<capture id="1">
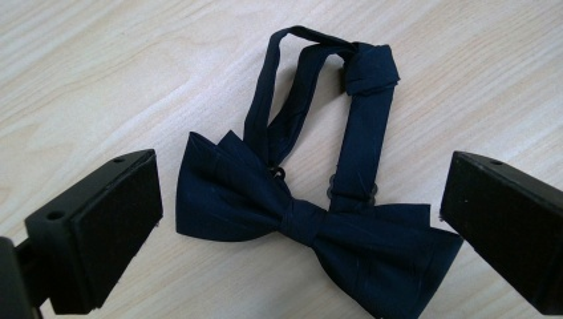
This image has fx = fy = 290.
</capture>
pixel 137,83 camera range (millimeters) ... 154
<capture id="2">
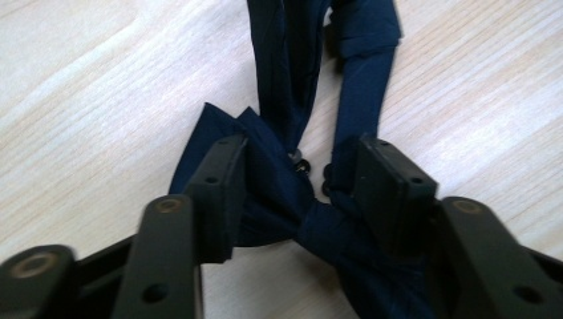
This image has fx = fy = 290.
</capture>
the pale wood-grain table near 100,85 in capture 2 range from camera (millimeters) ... 111
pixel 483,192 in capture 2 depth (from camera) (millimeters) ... 112
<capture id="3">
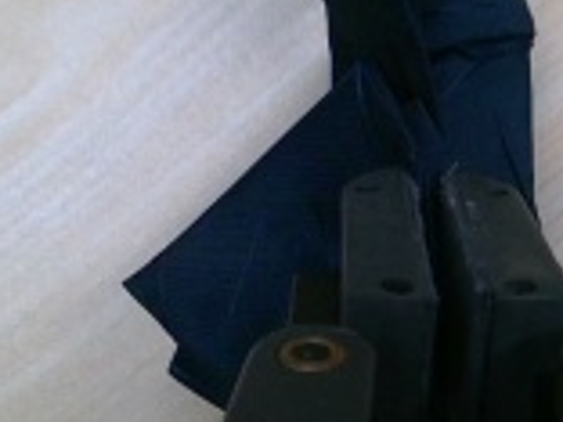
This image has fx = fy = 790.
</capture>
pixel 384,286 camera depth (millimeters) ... 83
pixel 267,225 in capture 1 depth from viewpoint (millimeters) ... 118
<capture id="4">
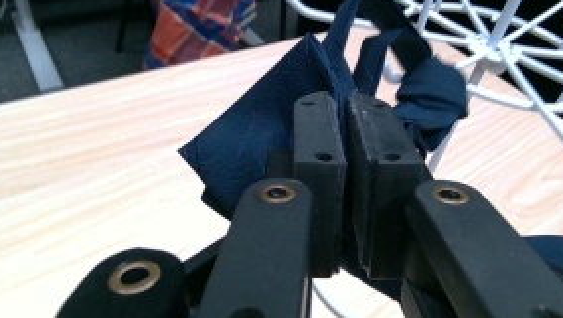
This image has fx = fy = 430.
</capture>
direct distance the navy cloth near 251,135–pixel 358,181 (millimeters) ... 45
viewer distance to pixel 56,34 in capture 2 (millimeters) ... 111
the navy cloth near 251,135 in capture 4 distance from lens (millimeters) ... 126
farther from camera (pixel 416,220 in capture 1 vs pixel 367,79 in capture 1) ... pixel 367,79 in capture 1
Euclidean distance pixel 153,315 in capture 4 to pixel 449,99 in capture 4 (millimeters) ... 122
